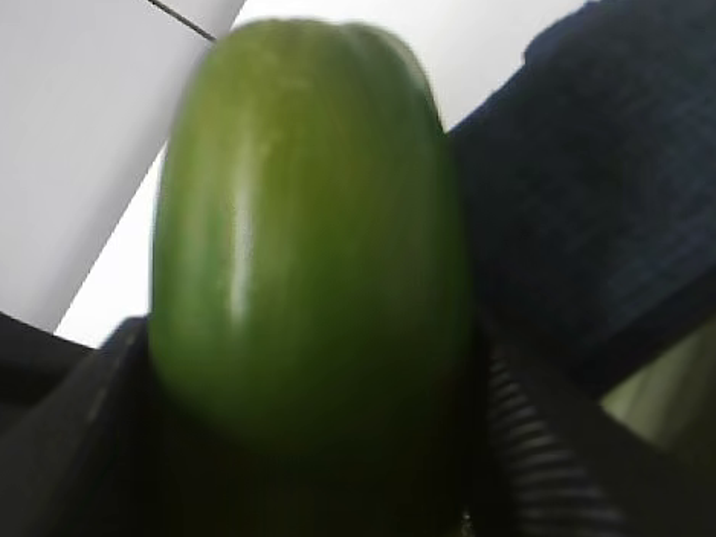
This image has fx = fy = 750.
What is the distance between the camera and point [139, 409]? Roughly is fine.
Roughly 10 centimetres from the viewpoint.
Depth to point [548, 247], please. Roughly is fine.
I'd say 12 centimetres.
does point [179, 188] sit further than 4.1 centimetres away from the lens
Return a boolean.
true
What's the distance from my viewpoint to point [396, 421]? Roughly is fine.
Depth: 9 centimetres.
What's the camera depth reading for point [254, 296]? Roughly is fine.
Depth: 9 centimetres.
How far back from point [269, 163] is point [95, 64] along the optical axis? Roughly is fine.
Point [95, 64] sits 48 centimetres further back.
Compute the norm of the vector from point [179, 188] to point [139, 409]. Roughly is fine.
Somewhere around 3 centimetres.
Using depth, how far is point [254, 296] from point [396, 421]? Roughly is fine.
Around 2 centimetres.
